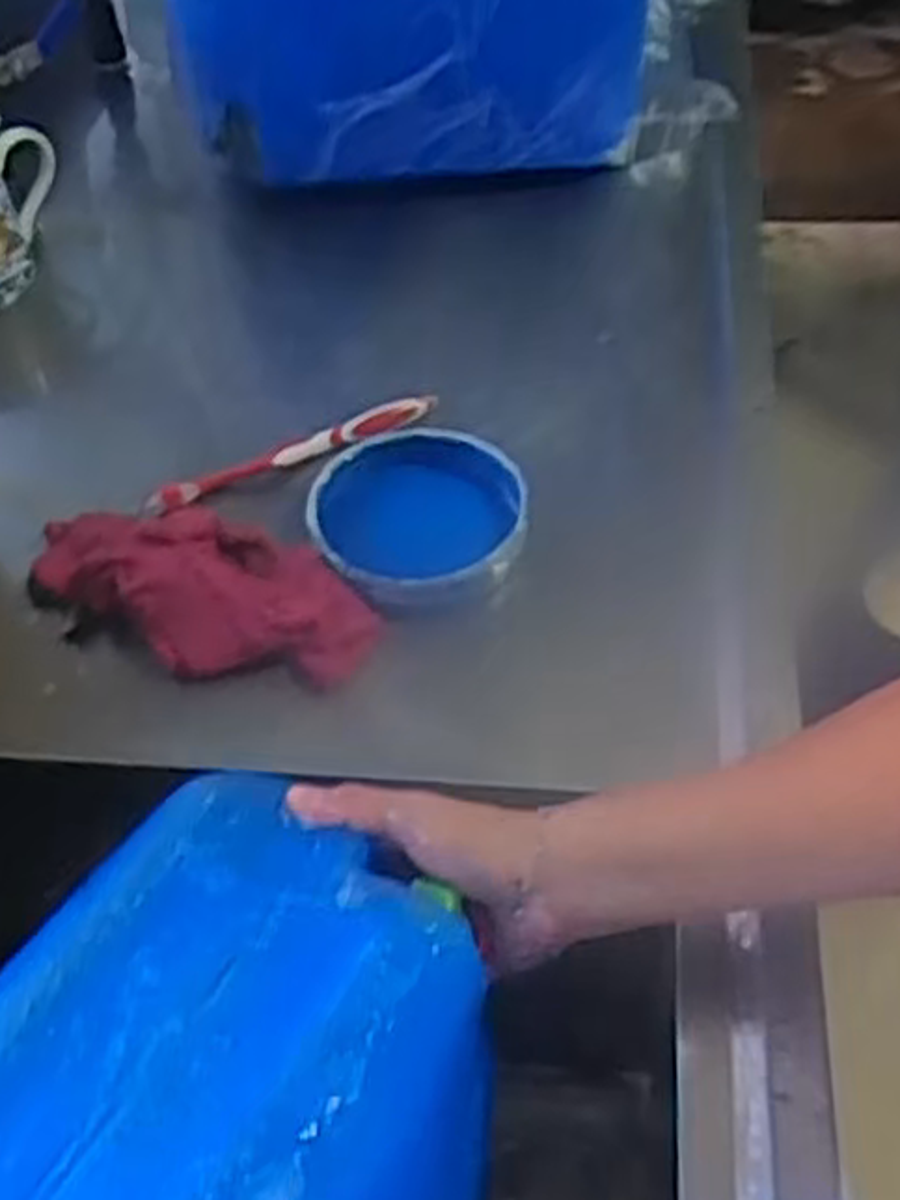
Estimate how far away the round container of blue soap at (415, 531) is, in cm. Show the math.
Endpoints: (304, 515), (528, 515)
Real size ≈ 12.6 cm
Size in pixels = 528 − 304 = 224 px
Focal length ≈ 1330 px
Depth = focal length × real size ÷ size in pixels = 1330 × 12.6 ÷ 224 = 74.8 cm
